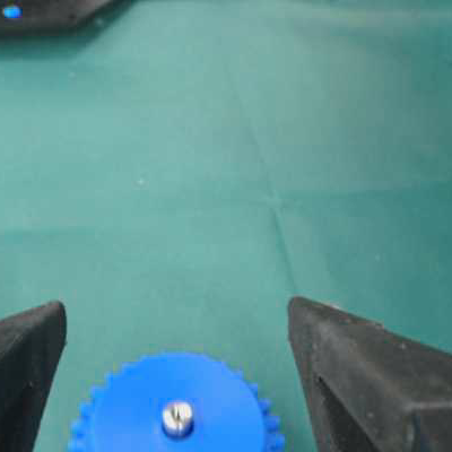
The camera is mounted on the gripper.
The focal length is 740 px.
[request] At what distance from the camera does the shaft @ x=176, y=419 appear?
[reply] 28.9 cm
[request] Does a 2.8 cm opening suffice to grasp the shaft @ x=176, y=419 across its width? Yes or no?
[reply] yes
